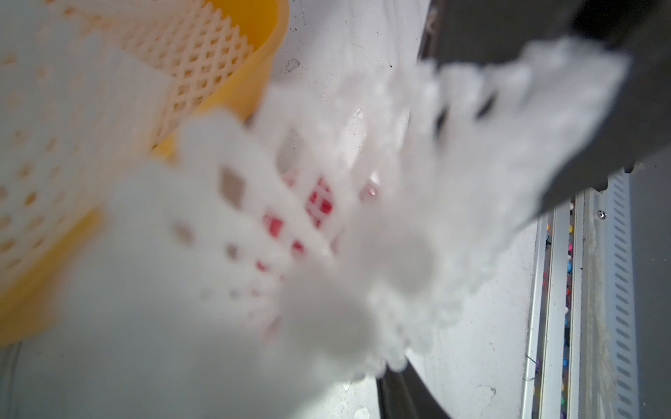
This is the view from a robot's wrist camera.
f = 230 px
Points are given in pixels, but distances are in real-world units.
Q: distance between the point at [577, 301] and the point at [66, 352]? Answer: ~16 inches
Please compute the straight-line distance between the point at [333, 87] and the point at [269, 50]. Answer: ~4 inches
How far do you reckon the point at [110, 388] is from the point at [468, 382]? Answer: ~9 inches
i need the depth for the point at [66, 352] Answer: ~5 inches
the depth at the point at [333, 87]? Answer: ~8 inches
